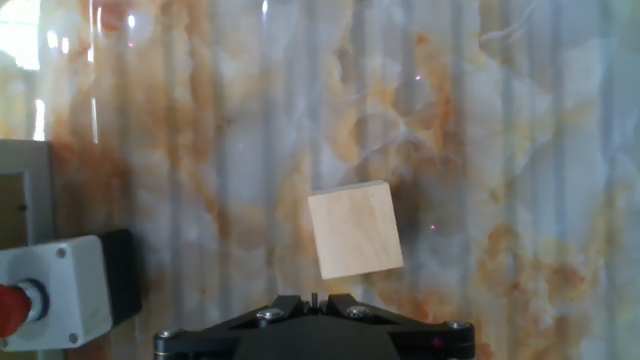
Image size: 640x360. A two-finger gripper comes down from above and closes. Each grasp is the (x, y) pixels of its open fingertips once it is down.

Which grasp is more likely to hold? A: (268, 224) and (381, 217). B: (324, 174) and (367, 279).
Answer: B

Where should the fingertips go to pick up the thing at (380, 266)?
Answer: [[302, 234], [405, 216]]

